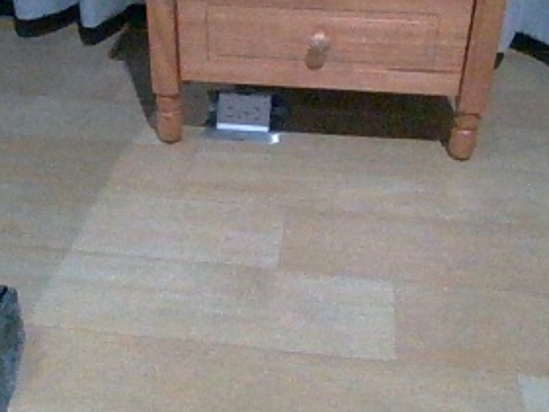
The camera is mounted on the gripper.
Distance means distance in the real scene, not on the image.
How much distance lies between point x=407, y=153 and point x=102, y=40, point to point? Around 0.643 m, point to point.
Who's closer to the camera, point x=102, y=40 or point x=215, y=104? Point x=215, y=104 is nearer.
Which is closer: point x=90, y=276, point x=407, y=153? Point x=90, y=276 is closer.
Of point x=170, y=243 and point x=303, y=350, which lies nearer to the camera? Point x=303, y=350, it seems.
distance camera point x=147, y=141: Depth: 1.140 m.
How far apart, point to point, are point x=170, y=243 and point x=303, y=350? Estimated: 0.235 m.
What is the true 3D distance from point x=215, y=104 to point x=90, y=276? Estimated: 0.359 m.
